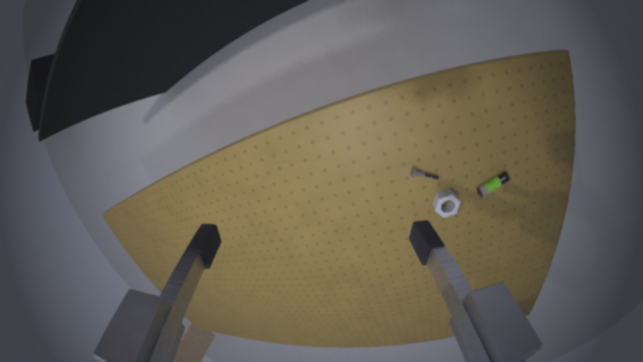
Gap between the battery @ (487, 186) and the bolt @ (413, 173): 6.1 centimetres
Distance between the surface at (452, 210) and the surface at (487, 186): 5.9 centimetres
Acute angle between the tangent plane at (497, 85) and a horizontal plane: 0 degrees
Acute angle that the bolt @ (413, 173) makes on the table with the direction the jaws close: 7 degrees
